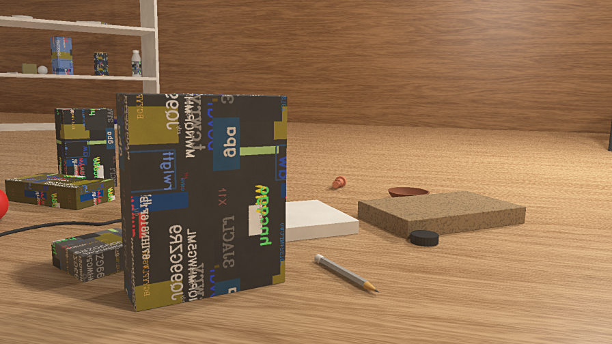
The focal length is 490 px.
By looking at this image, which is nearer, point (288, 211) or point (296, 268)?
point (296, 268)

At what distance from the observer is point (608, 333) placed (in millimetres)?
435

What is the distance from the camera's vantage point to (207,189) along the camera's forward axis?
47.4 centimetres

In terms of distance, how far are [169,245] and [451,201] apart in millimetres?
523

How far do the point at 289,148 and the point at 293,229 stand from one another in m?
1.094

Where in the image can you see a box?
[89,254]

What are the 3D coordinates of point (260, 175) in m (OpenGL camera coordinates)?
(-0.047, -0.004, -0.501)

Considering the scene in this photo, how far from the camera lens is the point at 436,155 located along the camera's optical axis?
163.0 centimetres

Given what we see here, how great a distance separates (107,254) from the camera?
21.32 inches

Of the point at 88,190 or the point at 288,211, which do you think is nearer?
the point at 288,211

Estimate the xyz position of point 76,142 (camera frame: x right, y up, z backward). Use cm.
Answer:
(-45.5, 5.9, -96.5)

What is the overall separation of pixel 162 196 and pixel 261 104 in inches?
5.18

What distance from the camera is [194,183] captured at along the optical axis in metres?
0.467

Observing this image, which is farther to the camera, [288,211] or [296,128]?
[296,128]

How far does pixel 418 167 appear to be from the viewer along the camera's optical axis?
4.499 ft

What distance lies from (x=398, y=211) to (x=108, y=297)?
43.3 centimetres

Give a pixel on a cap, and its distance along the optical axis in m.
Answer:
(424, 238), 0.667 m

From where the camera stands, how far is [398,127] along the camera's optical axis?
2.913 m

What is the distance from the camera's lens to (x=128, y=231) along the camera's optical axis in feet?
1.516
